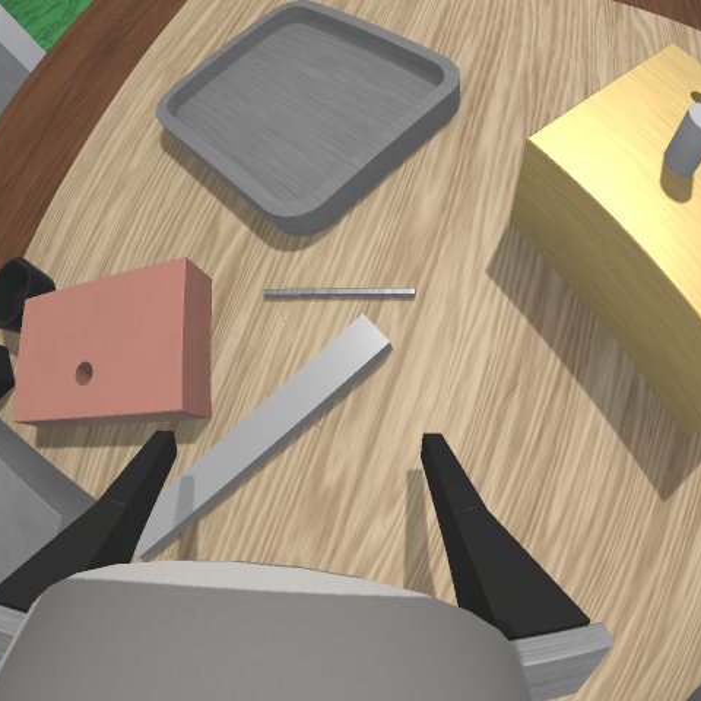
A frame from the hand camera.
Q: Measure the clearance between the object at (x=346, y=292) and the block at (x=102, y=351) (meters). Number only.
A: 0.026
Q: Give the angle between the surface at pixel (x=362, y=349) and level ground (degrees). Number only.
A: 0
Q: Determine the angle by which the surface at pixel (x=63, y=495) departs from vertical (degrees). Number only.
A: 0
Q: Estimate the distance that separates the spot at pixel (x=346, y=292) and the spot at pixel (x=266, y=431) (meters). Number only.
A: 0.063
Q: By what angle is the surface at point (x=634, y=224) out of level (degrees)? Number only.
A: 0
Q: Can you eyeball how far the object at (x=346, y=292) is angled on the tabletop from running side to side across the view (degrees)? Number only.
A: 4
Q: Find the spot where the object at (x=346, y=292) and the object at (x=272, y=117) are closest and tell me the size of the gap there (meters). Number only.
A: 0.025
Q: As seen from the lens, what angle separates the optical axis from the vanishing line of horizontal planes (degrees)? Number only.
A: 72
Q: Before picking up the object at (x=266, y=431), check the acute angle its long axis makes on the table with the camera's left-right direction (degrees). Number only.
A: 40
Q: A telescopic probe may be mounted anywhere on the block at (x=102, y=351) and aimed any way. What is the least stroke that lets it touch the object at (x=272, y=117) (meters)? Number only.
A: 0.037
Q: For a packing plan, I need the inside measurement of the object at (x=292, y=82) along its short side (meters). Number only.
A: 0.103
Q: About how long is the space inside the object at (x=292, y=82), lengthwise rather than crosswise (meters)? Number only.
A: 0.120
